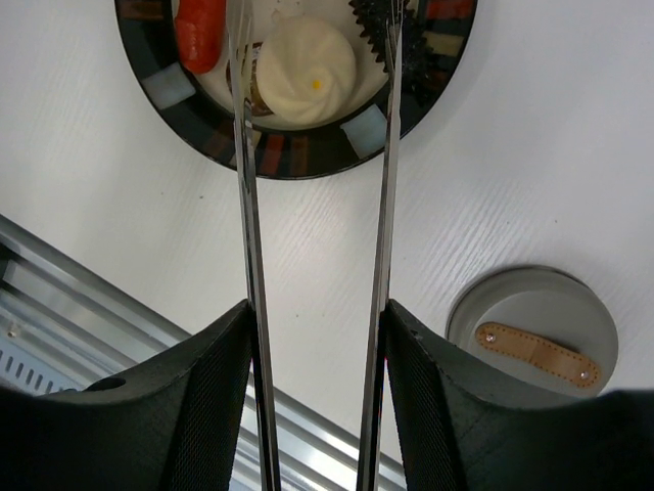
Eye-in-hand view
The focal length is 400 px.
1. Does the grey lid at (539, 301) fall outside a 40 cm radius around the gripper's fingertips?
No.
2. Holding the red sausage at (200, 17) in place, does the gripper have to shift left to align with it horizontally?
Yes.
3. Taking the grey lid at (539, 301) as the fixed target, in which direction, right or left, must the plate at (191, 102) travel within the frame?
right
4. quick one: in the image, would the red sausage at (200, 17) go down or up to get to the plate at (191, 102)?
down
